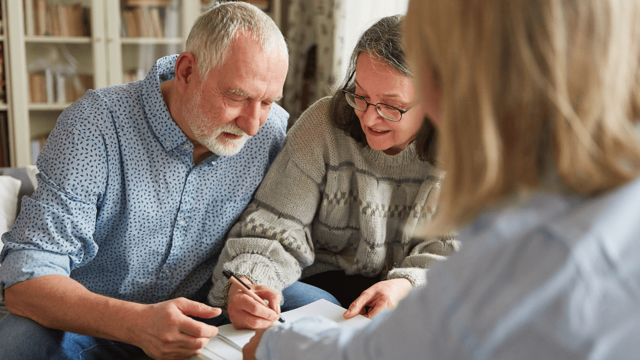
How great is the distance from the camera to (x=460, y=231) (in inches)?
22.9

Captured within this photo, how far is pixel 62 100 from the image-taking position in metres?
3.30

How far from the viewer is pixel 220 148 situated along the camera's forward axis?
1344 millimetres

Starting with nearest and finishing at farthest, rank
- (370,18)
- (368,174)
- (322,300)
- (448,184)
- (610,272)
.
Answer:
(610,272) < (448,184) < (322,300) < (368,174) < (370,18)

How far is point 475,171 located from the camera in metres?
0.54

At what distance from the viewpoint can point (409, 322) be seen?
566 millimetres

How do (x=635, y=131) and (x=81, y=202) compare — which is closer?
(x=635, y=131)

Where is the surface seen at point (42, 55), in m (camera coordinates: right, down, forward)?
(-1.79, -0.80, 3.21)

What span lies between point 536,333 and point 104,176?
1086 millimetres

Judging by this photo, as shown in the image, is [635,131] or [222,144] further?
[222,144]

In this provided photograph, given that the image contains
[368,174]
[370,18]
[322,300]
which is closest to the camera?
[322,300]

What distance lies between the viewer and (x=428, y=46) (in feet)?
1.87

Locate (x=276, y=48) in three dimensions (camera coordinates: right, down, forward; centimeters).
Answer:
(-11, -35, 132)

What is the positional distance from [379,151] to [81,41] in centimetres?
259

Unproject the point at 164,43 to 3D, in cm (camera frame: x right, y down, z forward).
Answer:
(-109, -95, 347)

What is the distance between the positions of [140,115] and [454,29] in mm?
1009

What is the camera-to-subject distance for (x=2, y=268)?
1140 millimetres

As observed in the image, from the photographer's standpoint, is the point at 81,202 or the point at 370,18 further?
the point at 370,18

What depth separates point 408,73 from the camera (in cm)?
134

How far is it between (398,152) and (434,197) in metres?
0.18

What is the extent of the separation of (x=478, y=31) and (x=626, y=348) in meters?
0.34

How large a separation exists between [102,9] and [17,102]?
2.60 ft

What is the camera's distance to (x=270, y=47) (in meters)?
1.30
